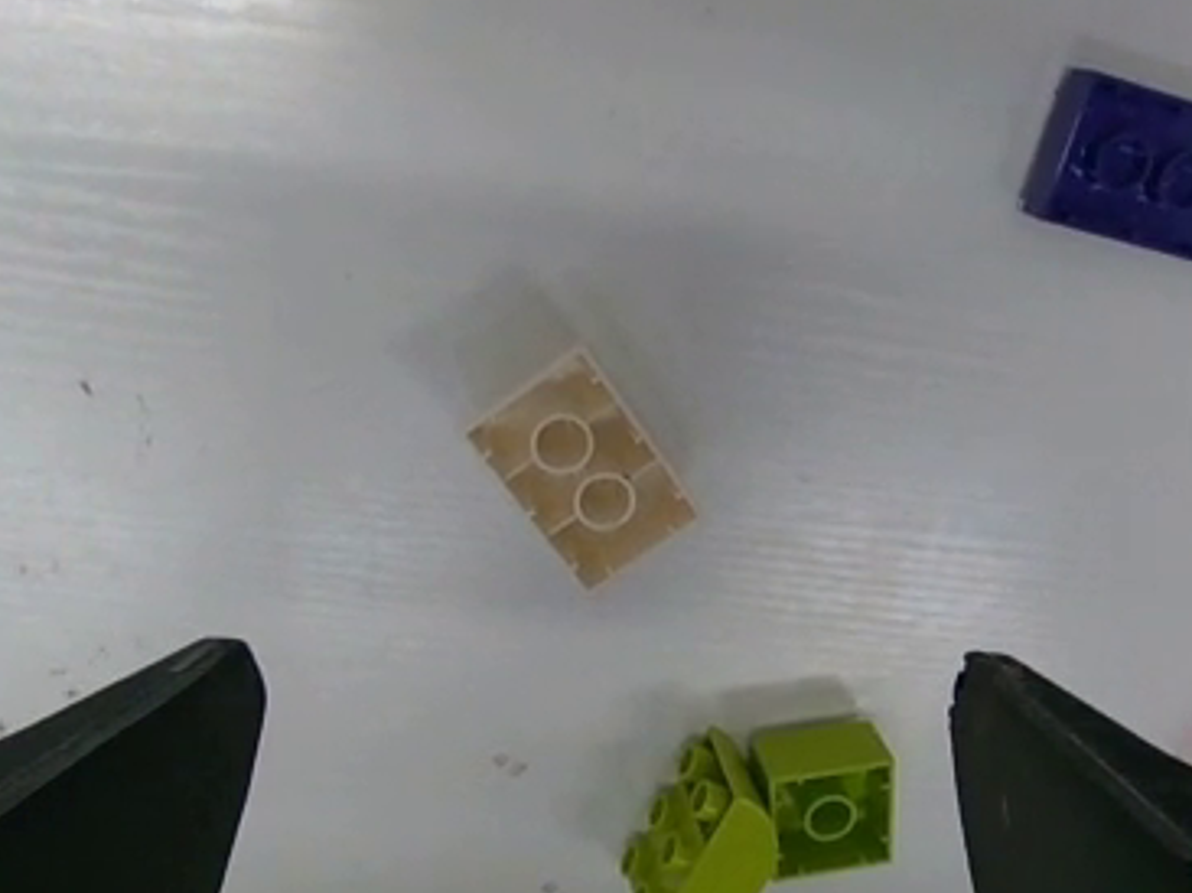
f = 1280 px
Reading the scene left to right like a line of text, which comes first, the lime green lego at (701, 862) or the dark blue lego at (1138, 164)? The lime green lego
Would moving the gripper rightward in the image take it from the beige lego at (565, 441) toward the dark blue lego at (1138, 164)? Yes
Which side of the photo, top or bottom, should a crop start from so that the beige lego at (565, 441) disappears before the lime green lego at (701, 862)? Top
